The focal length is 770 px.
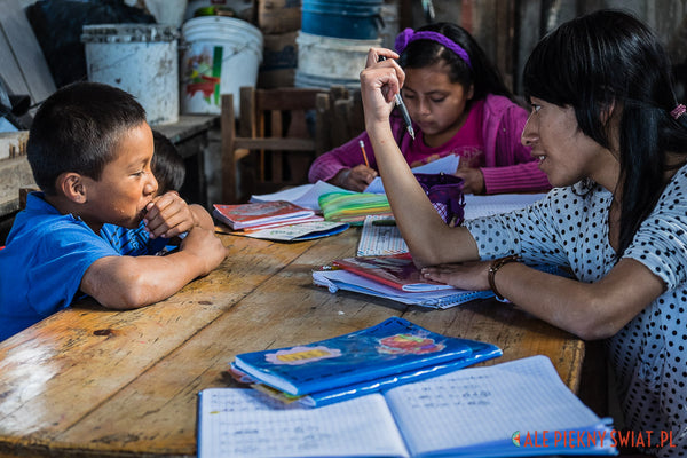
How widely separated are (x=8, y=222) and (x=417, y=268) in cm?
163

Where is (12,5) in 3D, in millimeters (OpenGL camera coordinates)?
(-1853, 1251, -4285)

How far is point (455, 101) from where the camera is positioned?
2.69 m

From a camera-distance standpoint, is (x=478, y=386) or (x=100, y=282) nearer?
(x=478, y=386)

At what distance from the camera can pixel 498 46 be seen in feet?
17.4

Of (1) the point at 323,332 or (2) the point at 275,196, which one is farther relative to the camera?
(2) the point at 275,196

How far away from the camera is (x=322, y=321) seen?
1.34m

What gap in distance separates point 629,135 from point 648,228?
0.64 feet

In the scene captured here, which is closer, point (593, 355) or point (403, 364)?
point (403, 364)

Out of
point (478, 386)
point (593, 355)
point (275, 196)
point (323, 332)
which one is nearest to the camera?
point (478, 386)

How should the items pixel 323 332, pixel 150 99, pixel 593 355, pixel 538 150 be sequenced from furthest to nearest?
pixel 150 99
pixel 593 355
pixel 538 150
pixel 323 332

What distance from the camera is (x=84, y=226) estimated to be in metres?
1.56

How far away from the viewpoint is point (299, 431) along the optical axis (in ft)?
3.06

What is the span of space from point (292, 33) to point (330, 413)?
15.5ft

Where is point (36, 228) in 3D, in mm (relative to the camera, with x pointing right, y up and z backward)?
(-611, 1, -1522)

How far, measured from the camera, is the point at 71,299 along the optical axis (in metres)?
1.44

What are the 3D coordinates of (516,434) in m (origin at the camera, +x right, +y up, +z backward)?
(0.21, -0.24, -0.91)

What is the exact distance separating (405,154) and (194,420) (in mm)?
1991

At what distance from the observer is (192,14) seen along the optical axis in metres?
5.50

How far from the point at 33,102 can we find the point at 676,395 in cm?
362

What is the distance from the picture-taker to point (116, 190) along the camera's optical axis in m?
1.65

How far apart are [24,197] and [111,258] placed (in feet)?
2.01

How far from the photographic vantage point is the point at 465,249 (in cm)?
165
